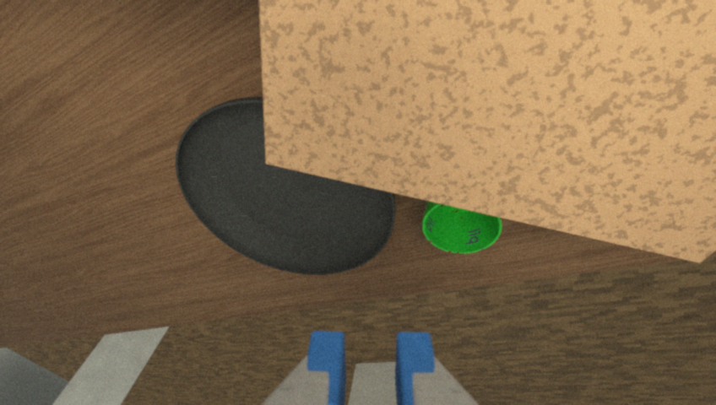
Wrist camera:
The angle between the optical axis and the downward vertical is 43 degrees.
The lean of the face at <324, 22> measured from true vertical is 90 degrees.
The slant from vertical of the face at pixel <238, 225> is 62 degrees.
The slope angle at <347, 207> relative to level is 0 degrees.
